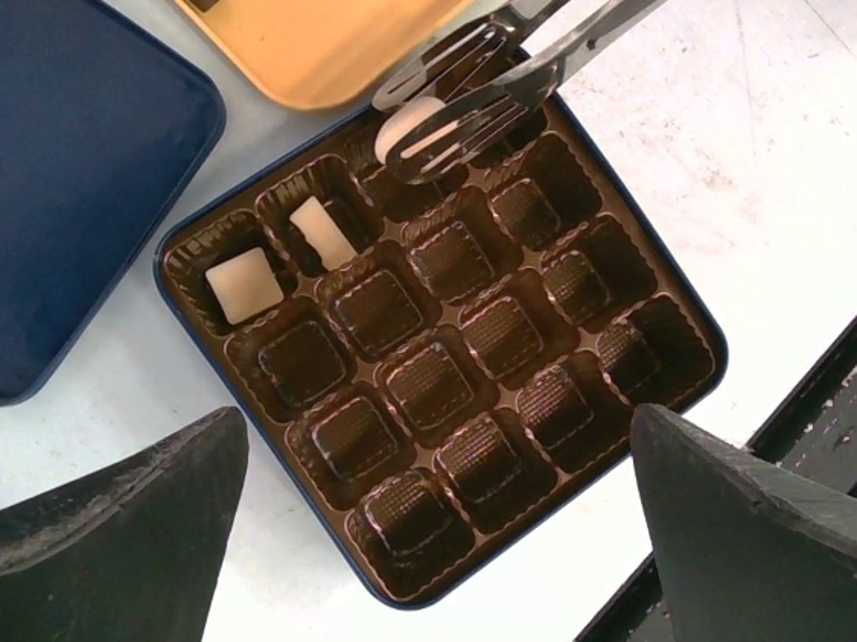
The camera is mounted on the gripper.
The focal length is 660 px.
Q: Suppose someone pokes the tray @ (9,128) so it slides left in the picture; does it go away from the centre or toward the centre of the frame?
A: away from the centre
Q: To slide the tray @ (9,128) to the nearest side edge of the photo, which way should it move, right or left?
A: left
